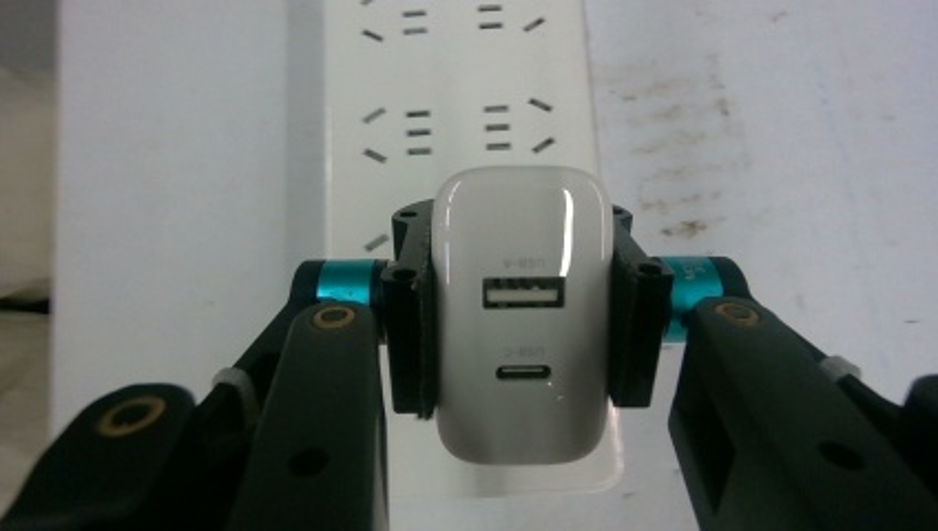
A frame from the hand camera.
[request] i need the depth for the white USB charger
[reply] Depth: 0.092 meters.
[request] Tell me the width of the white USB charger in the real world.
[reply] 0.033 meters or so.
[request] Measure longest side of the white USB charger.
[reply] 0.059 meters, roughly.
